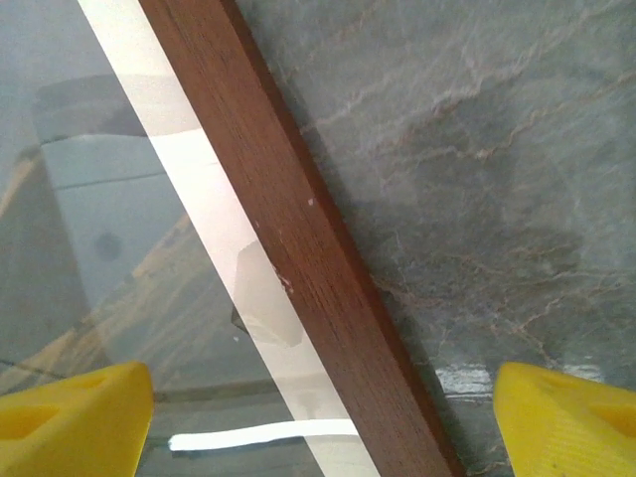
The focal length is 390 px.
| point-to-point distance the white mat at (191, 149)–the point at (503, 430) | 0.122 meters |
| further back: the point at (503, 430) or the point at (213, 307) | The point at (213, 307) |
| camera-to-white mat at (191, 149) distance | 0.131 meters |
| the point at (517, 438) z distance from camera | 0.084 meters |
| depth to the point at (160, 115) | 0.132 meters |
| depth gap the point at (112, 301) vs the point at (579, 253) | 0.058 meters |
| the point at (309, 267) camera range | 0.117 meters |
